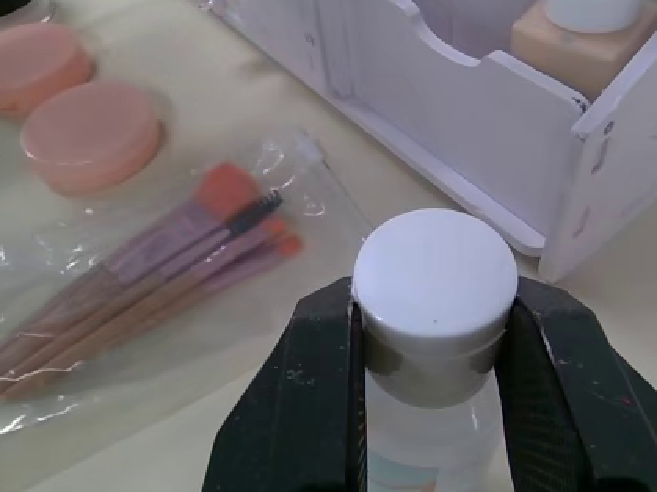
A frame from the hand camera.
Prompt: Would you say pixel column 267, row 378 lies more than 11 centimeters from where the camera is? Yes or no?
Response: No

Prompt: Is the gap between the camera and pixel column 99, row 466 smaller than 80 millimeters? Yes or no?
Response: No

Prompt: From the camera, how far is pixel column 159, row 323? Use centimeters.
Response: Approx. 20.4 centimeters

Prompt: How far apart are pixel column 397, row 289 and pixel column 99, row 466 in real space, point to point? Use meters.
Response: Approx. 0.133 meters

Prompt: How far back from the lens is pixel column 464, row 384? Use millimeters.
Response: Approx. 88 millimeters

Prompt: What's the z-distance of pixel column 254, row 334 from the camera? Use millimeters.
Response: Approx. 199 millimeters

